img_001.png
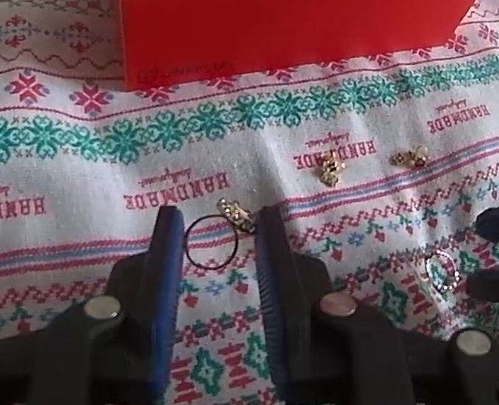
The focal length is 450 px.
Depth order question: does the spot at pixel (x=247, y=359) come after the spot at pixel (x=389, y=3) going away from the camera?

Nope.

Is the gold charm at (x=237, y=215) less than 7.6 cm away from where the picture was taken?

Nope.

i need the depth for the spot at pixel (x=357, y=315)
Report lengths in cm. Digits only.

8.1

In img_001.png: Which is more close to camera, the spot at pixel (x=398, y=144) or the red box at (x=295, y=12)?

red box at (x=295, y=12)

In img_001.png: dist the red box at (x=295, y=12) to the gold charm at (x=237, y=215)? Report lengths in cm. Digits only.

8.1

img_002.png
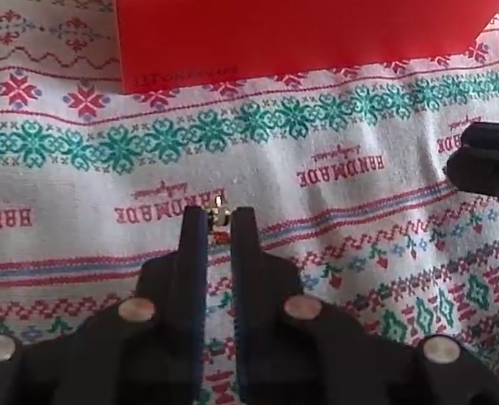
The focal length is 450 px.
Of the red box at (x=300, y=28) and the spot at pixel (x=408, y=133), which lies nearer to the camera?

red box at (x=300, y=28)

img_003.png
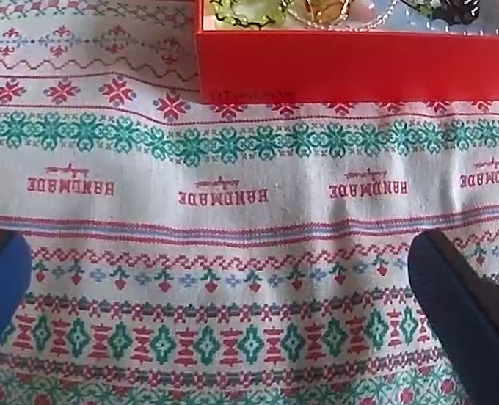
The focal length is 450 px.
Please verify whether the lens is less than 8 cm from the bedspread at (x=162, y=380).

Nope.

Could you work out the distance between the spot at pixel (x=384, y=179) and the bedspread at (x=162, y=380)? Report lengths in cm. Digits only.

13.2

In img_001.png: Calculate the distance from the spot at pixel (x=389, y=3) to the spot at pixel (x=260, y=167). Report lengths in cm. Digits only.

9.1

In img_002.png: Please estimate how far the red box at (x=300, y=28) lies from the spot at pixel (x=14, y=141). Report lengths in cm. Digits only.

11.0

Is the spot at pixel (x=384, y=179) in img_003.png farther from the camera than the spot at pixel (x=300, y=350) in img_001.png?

Yep.

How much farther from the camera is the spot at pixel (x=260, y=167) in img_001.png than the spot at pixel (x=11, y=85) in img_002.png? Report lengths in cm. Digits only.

3.0

